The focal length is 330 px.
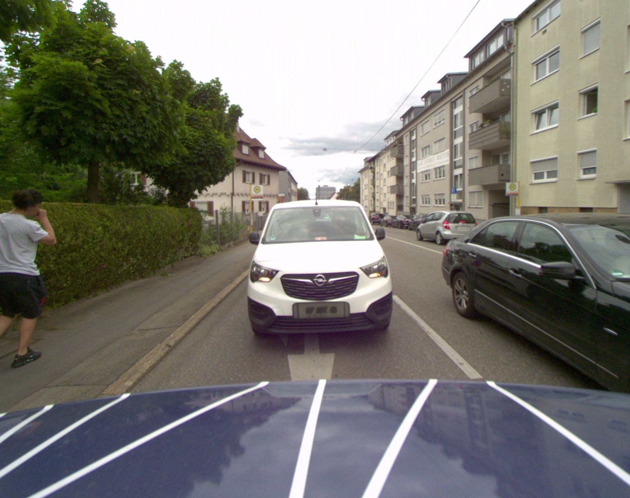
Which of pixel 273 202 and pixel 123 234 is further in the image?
pixel 273 202

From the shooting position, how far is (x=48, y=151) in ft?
17.4

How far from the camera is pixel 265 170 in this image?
3411cm

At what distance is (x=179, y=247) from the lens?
30.3 ft

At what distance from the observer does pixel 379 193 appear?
62.5 metres

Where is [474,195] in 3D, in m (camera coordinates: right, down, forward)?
(12.93, -4.34, 25.91)

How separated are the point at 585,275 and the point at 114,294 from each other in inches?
295

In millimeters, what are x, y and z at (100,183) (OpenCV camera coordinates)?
(-7526, -2328, 11512)

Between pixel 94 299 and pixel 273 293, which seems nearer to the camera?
pixel 273 293

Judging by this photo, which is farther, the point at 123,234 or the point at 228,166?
the point at 228,166

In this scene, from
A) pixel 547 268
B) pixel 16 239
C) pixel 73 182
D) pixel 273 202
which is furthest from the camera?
pixel 273 202

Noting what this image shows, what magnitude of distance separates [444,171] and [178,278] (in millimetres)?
28990

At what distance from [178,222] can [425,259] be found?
25.5 feet

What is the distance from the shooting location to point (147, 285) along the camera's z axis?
756 cm

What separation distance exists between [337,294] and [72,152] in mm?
4893

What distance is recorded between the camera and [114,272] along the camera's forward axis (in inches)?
245

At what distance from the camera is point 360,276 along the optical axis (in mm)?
3709

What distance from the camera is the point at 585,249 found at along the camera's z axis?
330cm

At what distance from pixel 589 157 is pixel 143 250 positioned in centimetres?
1881

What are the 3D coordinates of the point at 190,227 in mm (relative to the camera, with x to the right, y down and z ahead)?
(-3757, -672, 9960)

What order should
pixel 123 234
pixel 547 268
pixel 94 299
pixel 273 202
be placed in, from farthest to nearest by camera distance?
pixel 273 202 > pixel 123 234 > pixel 94 299 > pixel 547 268

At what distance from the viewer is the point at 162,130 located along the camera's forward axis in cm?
611

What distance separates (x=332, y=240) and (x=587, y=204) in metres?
15.8
